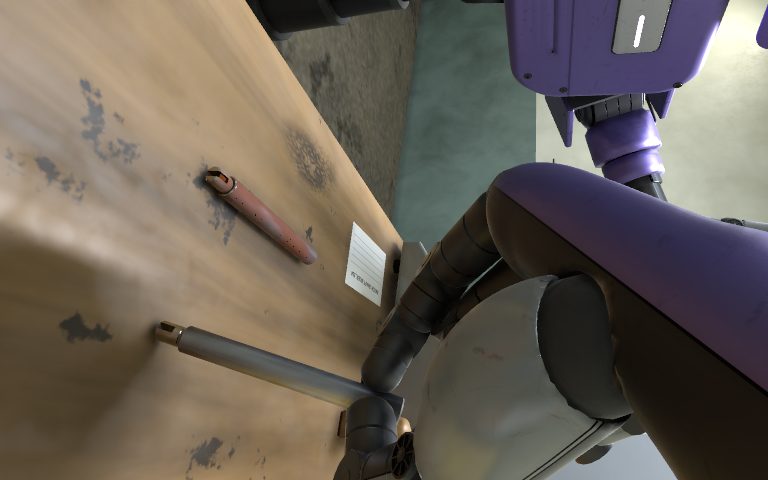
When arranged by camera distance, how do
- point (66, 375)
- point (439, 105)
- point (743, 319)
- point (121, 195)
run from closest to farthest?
point (743, 319) → point (66, 375) → point (121, 195) → point (439, 105)

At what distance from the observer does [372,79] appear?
10.490 feet

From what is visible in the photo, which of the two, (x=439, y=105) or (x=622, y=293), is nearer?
(x=622, y=293)

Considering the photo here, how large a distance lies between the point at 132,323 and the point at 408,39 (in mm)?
4190

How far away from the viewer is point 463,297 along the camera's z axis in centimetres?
26.7

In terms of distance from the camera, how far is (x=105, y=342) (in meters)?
0.246

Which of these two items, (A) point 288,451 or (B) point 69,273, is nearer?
(B) point 69,273

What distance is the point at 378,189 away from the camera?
3.307m

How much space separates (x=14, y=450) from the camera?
204mm

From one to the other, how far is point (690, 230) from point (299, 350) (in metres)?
0.378

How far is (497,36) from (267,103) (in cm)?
411.8

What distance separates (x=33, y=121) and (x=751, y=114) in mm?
3933

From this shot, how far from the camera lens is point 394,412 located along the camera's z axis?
0.262m

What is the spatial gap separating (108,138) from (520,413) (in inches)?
9.54

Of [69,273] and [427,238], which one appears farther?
[427,238]

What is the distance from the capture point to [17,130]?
0.674 feet

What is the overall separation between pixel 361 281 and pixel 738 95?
12.085ft

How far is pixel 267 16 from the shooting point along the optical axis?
0.907 metres

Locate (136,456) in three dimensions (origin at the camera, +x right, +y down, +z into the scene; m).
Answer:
(-0.140, 0.123, 0.265)

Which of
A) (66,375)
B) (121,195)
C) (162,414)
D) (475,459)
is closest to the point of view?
(475,459)

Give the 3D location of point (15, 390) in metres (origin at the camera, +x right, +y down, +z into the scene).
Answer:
(-0.161, 0.066, 0.205)

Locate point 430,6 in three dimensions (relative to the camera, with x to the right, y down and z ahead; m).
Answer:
(0.440, -2.207, 4.418)

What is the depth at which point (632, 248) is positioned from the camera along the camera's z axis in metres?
0.116
